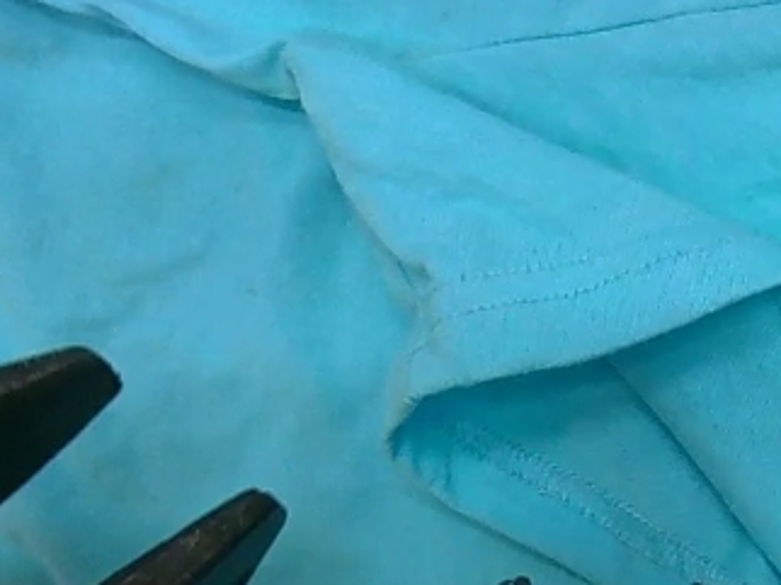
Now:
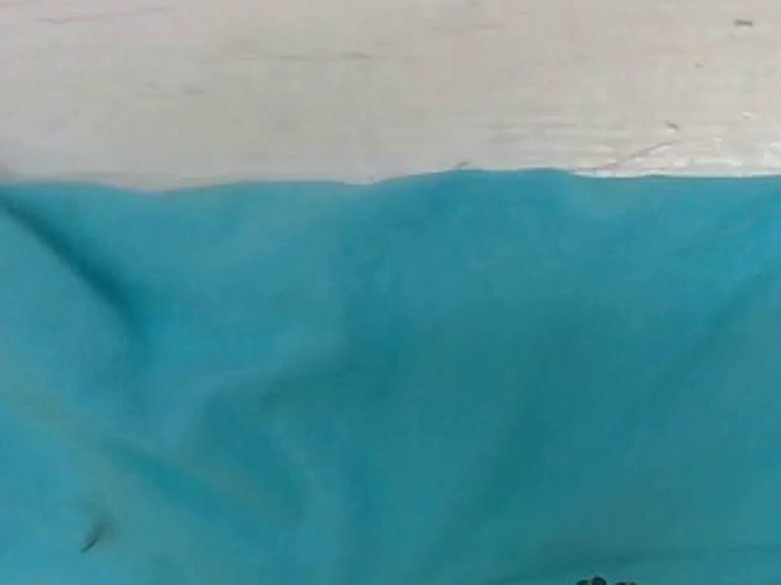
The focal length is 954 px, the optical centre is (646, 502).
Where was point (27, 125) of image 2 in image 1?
out of view
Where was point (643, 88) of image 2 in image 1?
out of view
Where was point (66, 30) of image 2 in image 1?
out of view
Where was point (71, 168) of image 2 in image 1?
out of view
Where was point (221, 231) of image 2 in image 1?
out of view
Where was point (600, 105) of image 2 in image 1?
out of view
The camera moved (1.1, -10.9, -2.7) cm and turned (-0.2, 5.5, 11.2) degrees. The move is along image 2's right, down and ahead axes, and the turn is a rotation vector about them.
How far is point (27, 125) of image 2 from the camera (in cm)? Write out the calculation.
In image 1: out of view, so can't triangulate
Estimated depth: about 19.5 cm
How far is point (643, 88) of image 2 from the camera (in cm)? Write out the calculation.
In image 1: out of view, so can't triangulate
Estimated depth: about 19.5 cm
